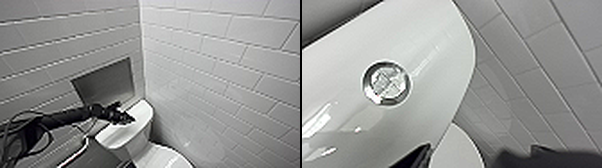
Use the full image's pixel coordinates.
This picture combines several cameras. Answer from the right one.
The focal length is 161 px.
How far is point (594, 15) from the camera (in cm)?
26.4
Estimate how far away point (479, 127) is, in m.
0.699
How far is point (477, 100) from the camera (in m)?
0.578
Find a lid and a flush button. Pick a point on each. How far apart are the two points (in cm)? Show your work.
Lid: pixel (456, 149), depth ≈ 70.0 cm
Flush button: pixel (386, 82), depth ≈ 20.5 cm
Offset across the image ≈ 29.4 cm
Depth offset = 70.0 − 20.5 = 49.5 cm
Total distance = √(offset across the image² + depth offset²) = √(29.4² + 49.5²) = 57.6 cm
